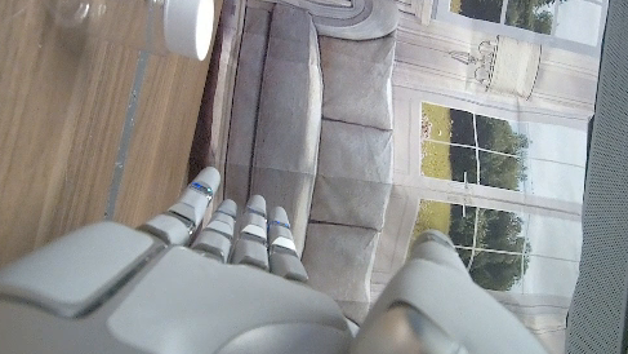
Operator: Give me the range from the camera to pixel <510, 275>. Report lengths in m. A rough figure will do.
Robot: The camera is 0.59m from pixel <510, 275>.
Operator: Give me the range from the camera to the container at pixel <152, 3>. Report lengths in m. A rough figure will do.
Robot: The camera is 0.16m from the container at pixel <152, 3>.
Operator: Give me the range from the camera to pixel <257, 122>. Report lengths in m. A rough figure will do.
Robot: The camera is 0.54m from pixel <257, 122>.
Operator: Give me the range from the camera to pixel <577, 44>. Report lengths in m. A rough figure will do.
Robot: The camera is 0.68m from pixel <577, 44>.
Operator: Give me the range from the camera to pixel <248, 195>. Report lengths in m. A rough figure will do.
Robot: The camera is 0.53m from pixel <248, 195>.
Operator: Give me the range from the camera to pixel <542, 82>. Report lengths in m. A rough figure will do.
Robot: The camera is 0.68m from pixel <542, 82>.
